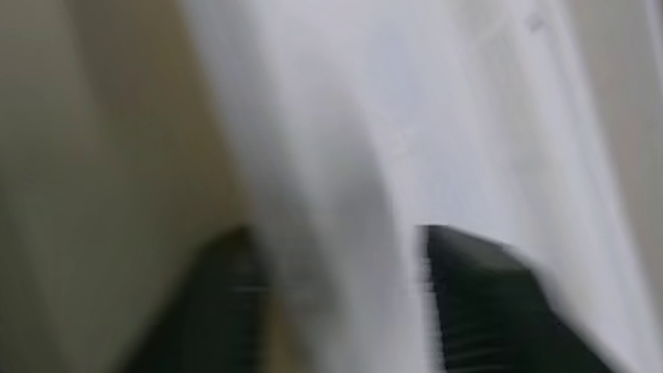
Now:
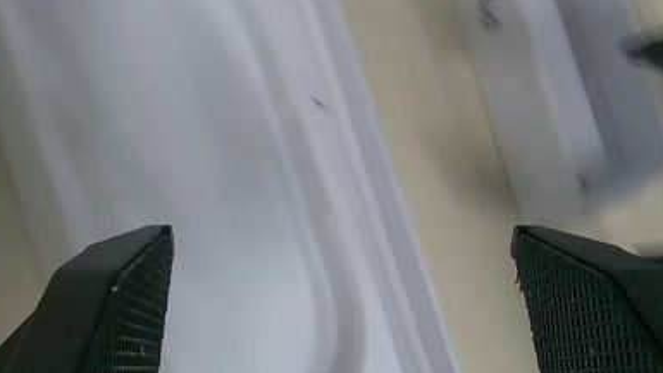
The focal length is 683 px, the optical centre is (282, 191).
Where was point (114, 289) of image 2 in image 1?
on the gripper
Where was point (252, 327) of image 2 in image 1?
hidden
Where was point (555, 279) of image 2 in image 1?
on the gripper
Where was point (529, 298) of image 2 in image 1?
on the gripper
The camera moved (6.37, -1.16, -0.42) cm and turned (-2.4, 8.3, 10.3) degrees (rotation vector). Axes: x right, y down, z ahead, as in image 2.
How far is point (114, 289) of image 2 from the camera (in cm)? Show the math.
Same point in image 1: it moves with the camera, so can't triangulate
Depth by eye ≈ 7.5 cm
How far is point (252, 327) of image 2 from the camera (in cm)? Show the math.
Same point in image 1: hidden, so can't triangulate
Depth by eye ≈ 16.4 cm
